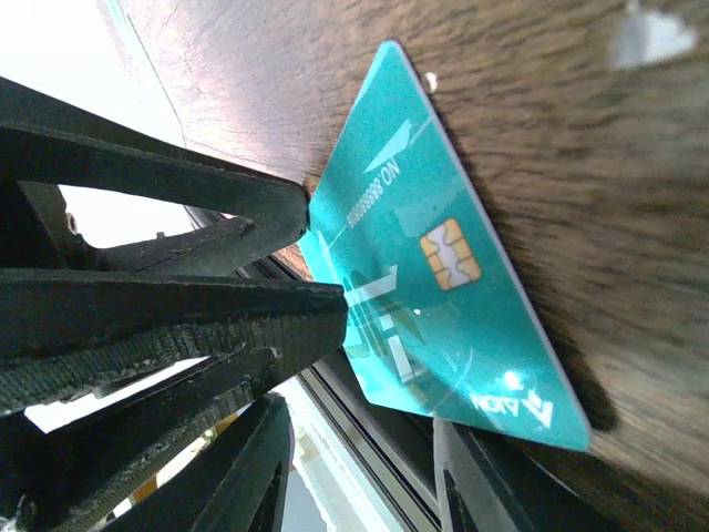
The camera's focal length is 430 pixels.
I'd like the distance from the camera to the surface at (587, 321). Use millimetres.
Close to 44 millimetres.

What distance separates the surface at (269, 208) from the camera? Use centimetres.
The surface at (269, 208) sits about 10.6 centimetres away.

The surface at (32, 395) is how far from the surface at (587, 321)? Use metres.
approx 0.068 metres

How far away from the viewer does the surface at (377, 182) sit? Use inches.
Estimated at 2.8 inches.

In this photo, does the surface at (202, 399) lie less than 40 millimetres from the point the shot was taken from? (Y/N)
N

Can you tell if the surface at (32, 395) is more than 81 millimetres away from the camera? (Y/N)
N

